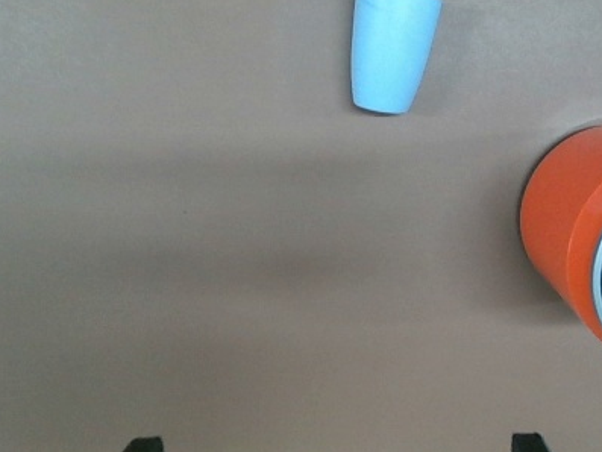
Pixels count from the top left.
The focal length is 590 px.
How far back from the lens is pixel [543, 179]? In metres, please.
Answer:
0.533 metres
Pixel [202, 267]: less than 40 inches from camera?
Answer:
yes
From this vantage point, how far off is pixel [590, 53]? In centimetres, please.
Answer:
54.1 centimetres
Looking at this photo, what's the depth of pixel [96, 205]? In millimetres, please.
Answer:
658 millimetres
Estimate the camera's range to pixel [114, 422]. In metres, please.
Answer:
0.721 metres
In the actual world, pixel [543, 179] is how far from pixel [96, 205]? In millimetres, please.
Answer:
463 millimetres
